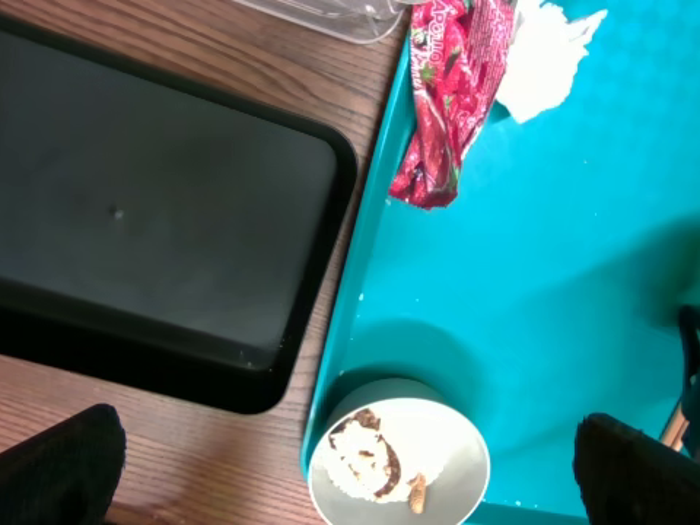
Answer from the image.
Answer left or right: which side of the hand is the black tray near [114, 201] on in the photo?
left
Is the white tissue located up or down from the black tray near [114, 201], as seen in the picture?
up
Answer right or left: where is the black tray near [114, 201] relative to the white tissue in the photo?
left
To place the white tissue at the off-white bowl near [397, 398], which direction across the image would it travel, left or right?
left
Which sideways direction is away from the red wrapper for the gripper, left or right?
left
